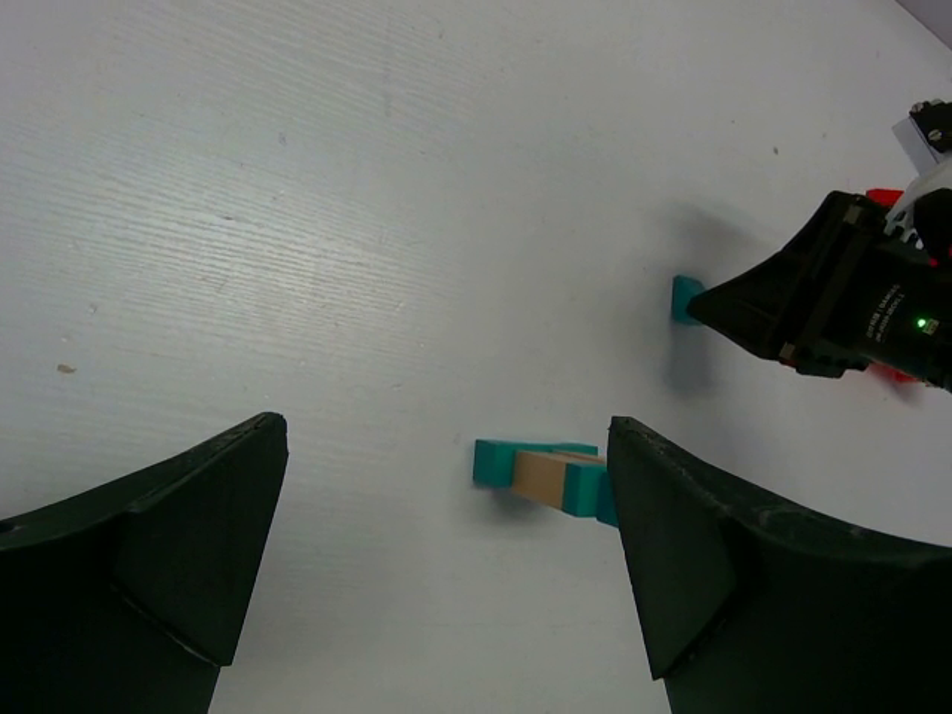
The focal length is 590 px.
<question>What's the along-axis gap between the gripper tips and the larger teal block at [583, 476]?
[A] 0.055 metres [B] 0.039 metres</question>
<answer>A</answer>
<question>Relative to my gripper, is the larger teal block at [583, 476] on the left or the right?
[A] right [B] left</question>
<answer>A</answer>
